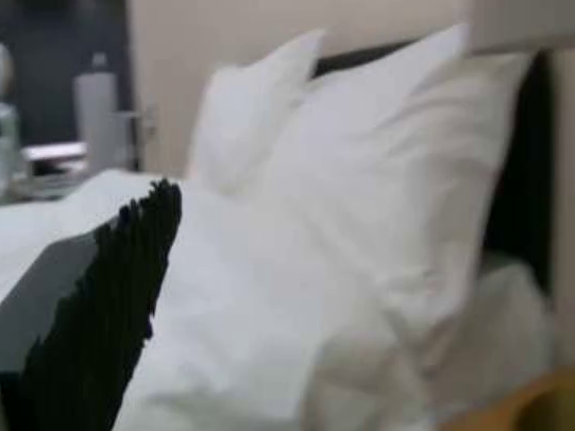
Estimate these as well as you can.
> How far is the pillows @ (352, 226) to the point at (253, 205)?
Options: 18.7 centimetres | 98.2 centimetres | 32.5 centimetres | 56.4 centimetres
32.5 centimetres
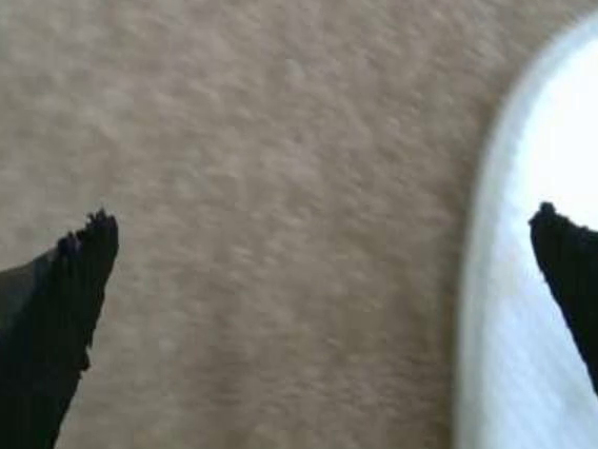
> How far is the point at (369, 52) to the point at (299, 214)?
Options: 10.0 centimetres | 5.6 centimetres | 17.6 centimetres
5.6 centimetres
